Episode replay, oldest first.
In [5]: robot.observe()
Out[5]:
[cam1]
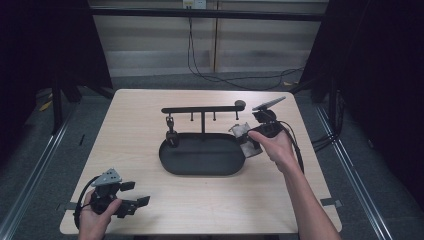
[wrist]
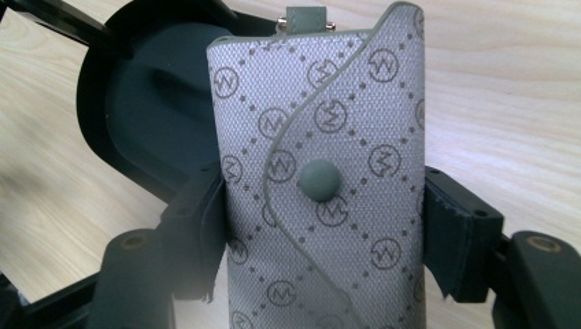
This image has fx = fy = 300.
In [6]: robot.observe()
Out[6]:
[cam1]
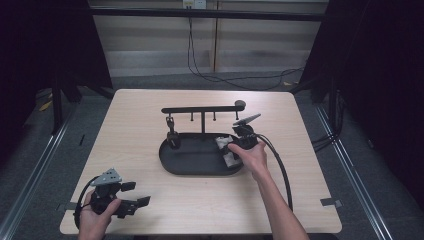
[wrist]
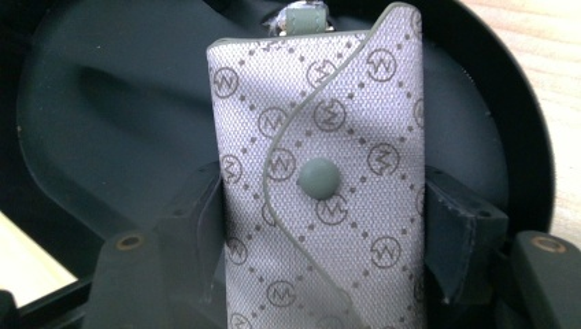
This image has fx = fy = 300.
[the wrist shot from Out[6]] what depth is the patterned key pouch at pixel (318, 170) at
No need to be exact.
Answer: Depth: 76 millimetres.
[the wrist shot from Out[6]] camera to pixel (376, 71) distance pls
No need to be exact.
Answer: 74 millimetres.
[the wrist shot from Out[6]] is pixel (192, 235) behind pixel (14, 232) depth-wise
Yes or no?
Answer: No.
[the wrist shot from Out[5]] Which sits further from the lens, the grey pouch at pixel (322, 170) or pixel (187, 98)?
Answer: The farther one is pixel (187, 98).
